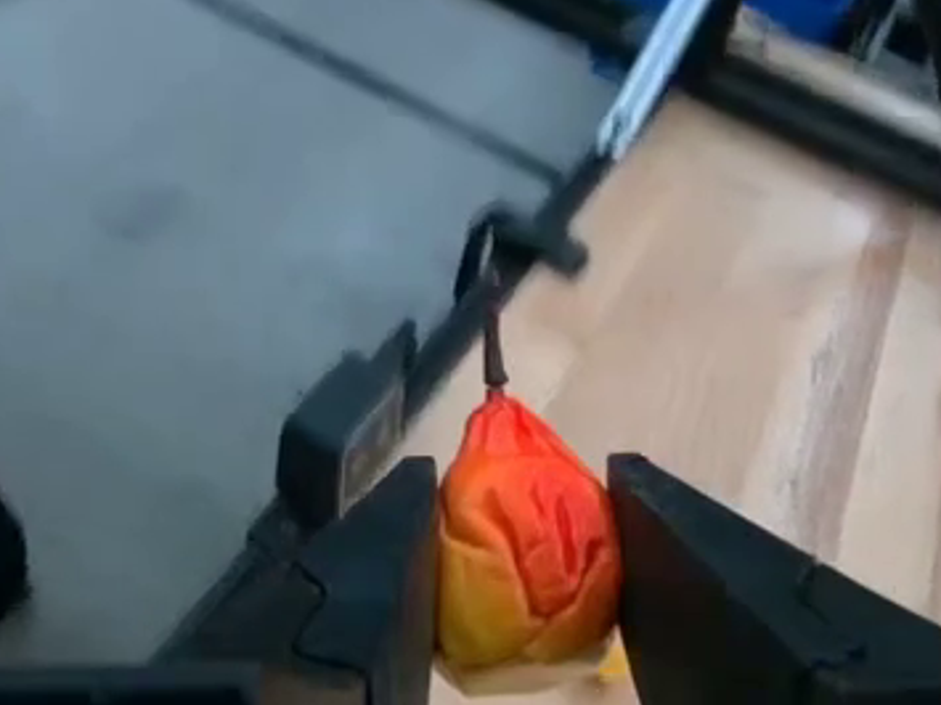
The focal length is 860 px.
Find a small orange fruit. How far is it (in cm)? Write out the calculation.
Position in the image: (526, 557)
Endpoints: (441, 492), (605, 492)
Apparent size = 605 − 441 = 164 px
Physical size ≈ 1.9 cm
Depth = focal length × physical size / apparent size = 860 × 1.9 / 164 = 10.0 cm
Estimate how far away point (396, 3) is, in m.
2.38
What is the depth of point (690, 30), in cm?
55.4
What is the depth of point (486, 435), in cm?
10.4
